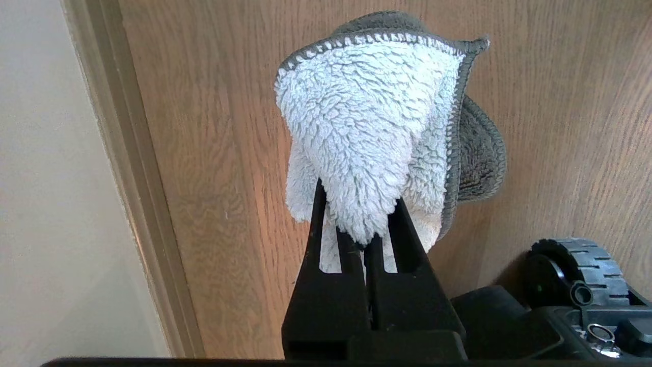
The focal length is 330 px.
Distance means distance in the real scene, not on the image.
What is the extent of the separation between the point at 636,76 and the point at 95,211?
0.684 meters

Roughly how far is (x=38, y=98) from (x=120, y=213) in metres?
0.165

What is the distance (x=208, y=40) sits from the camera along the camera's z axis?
40.9cm

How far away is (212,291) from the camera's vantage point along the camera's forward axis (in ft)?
1.896

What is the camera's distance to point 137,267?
1.507 ft

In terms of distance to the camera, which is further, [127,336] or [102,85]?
[127,336]

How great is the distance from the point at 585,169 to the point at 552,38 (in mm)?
196

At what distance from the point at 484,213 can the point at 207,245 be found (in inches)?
17.24

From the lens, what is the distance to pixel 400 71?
0.335 feet

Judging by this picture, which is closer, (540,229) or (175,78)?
(175,78)

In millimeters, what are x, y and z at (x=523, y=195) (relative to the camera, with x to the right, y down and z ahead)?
(298, 11, 496)

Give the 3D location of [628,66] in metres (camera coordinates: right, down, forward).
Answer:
(0.383, -0.154, 0.417)

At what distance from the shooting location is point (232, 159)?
47.6cm

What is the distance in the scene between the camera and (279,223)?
1.709 feet

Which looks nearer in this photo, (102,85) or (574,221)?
(102,85)

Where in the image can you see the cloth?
(367, 127)

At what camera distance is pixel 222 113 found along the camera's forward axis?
0.448 metres

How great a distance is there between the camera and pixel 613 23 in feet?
1.304
